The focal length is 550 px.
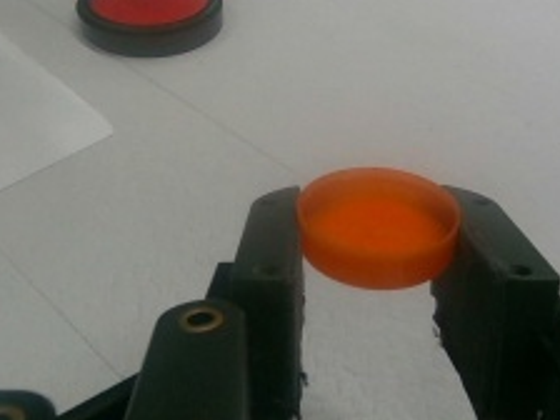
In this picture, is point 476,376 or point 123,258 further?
point 123,258

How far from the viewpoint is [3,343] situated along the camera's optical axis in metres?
0.156

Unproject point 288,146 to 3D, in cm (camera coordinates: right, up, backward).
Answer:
(0.4, 2.5, -21.5)

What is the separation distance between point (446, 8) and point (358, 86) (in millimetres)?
96

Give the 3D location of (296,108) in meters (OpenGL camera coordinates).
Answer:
(0.007, 0.043, -0.231)

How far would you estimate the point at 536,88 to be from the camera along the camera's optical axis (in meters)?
0.246

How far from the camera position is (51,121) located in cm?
22.2

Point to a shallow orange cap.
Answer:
(378, 238)

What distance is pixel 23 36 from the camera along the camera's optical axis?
264mm

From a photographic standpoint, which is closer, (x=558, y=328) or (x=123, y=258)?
(x=558, y=328)

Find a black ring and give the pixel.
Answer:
[151,6]

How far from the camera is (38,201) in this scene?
19.3 cm

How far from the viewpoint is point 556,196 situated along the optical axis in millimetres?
198

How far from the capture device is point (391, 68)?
25.3 centimetres

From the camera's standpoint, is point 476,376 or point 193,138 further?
point 193,138

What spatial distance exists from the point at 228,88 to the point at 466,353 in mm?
183

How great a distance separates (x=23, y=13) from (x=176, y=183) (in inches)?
5.83

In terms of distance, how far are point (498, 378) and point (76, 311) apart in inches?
5.03

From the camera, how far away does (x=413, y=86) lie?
24.4 centimetres
